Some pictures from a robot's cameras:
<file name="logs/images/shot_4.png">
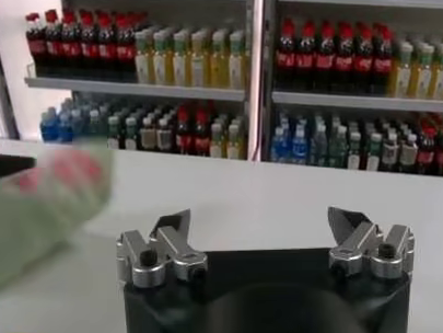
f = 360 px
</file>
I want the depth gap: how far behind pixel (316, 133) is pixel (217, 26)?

0.24 m

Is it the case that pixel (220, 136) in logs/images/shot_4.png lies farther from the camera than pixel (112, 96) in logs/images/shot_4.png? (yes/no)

no

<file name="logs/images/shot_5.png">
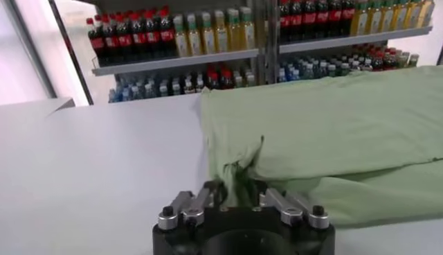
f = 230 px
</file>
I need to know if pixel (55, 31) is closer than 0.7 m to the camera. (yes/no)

no

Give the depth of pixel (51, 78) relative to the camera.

1.85 m

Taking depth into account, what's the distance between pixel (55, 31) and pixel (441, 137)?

2.21 m

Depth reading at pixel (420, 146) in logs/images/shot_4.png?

1.29 m

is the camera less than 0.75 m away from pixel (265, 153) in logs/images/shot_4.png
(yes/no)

no

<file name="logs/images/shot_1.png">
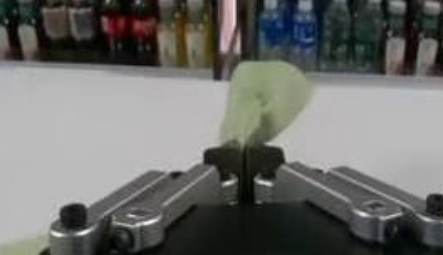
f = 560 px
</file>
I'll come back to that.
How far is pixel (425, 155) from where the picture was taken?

0.41 m

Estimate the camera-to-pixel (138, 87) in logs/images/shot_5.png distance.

1.27 m

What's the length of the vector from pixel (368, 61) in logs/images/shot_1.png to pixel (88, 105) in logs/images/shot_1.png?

0.97 m

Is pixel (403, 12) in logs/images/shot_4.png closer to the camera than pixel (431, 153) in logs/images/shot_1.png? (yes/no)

no

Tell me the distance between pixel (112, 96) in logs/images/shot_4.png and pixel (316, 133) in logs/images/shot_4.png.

0.96 m

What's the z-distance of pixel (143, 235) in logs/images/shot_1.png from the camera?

0.17 m

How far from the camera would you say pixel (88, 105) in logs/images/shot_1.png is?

0.48 m

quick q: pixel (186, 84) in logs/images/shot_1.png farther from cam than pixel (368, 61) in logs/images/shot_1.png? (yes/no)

no

